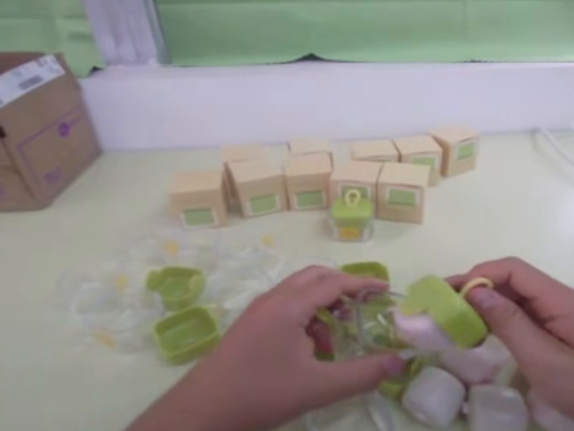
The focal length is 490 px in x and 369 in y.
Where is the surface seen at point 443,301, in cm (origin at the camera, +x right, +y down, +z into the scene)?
(8.6, 6.1, 28.1)

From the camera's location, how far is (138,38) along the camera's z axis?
68.2 cm

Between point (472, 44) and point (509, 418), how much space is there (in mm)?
666

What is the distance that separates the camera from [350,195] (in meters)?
0.506

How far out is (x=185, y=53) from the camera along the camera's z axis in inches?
29.02

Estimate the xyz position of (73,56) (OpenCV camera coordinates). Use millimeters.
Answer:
(-338, -330, 764)

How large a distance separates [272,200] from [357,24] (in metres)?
0.415

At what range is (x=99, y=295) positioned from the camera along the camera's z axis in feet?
1.589

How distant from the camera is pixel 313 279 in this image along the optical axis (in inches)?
13.36

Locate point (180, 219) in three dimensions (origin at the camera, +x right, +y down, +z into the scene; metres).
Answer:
(-0.111, 0.002, 0.559)

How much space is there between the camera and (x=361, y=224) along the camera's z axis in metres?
0.511

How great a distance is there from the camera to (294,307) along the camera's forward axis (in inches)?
11.94

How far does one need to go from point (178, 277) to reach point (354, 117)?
403 millimetres

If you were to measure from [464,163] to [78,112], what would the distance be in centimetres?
51.7

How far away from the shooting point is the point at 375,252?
52.4cm

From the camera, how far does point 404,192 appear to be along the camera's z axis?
1.704 ft
